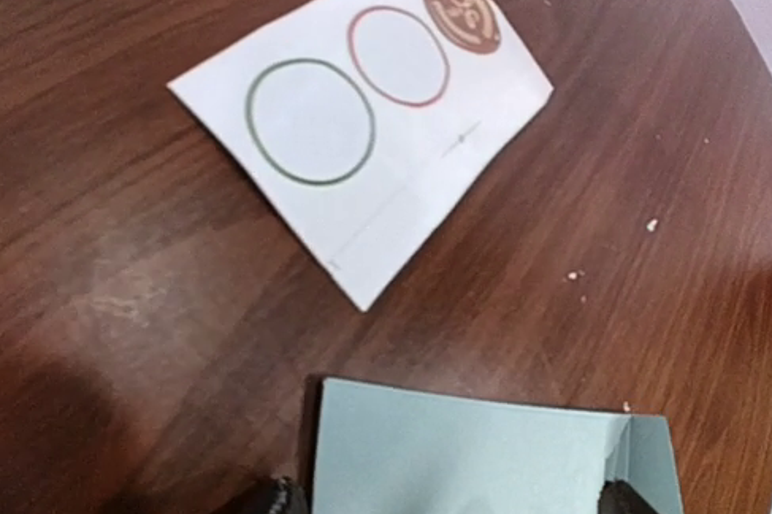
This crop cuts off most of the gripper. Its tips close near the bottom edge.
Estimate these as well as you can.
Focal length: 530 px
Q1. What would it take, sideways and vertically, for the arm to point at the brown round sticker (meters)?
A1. 0.00 right, 0.08 up

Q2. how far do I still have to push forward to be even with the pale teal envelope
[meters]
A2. 0.02

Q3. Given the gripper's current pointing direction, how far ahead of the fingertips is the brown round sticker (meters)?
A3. 0.12

